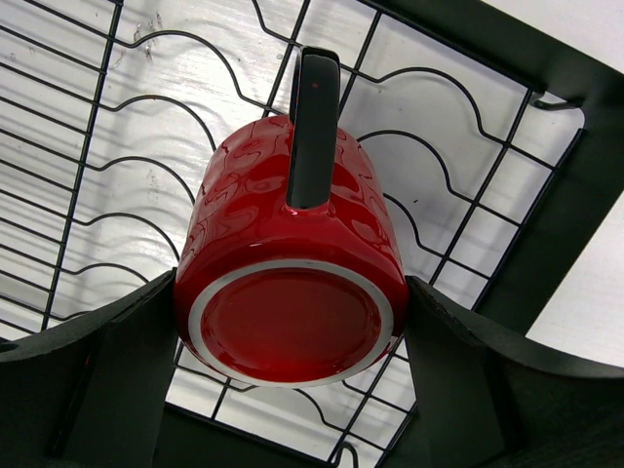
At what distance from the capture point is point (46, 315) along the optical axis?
249mm

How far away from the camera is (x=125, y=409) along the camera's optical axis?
9.7 centimetres

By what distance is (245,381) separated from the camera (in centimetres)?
14.3

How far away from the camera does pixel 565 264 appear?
17.7cm

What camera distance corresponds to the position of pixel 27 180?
0.750ft

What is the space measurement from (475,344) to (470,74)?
0.174m

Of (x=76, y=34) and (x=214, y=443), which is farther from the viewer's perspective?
(x=214, y=443)

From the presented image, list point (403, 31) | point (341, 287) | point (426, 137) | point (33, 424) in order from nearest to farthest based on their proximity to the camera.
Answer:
point (33, 424) < point (341, 287) < point (403, 31) < point (426, 137)

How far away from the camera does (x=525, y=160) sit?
227mm

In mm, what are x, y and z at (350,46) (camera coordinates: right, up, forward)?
(21, 102, 204)

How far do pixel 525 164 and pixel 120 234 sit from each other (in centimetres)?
25.6

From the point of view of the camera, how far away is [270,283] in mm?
116

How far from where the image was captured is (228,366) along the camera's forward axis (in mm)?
136

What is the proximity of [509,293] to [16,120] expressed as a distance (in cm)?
30.0

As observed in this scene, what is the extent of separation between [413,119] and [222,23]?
0.391 feet

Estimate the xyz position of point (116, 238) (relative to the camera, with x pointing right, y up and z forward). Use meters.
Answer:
(-0.126, -0.001, 0.246)

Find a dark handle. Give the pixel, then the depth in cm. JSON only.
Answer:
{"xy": [314, 136], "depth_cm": 11.2}

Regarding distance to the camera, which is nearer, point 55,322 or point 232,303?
point 232,303

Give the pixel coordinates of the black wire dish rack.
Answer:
(546, 195)
